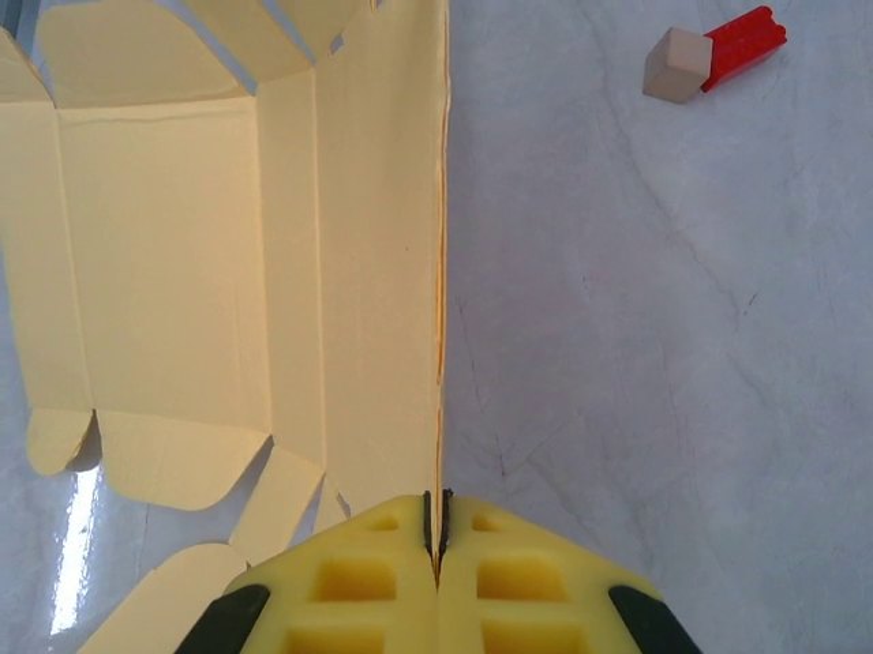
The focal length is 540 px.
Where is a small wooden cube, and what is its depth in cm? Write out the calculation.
Pixel: (679, 60)
Edge pixels: (648, 57), (708, 75)
Size in the image = sqrt((708 - 648)^2 + (75 - 57)^2) = 63 px
Actual size ≈ 4.2 cm
Depth = focal length * actual size / size in the image = 540 * 4.2 / 63 = 36.0 cm
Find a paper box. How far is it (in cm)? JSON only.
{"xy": [225, 252], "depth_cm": 22.2}
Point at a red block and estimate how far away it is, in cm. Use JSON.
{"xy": [744, 41], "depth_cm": 35.7}
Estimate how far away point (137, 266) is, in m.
0.232
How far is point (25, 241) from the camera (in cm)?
23.7
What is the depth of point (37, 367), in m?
0.251
